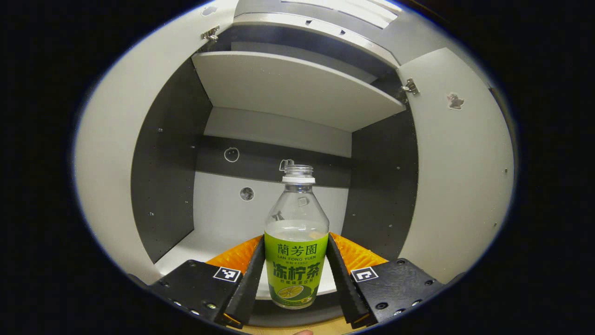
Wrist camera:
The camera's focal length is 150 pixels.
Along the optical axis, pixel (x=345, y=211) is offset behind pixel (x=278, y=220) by 337 millimetres.
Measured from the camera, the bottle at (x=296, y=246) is 103 millimetres away.
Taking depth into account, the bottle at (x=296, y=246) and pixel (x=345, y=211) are 397 millimetres apart.
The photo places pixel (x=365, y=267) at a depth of 72 millimetres.
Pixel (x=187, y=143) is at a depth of 263 millimetres.
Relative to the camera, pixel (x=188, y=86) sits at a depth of 185 millimetres.
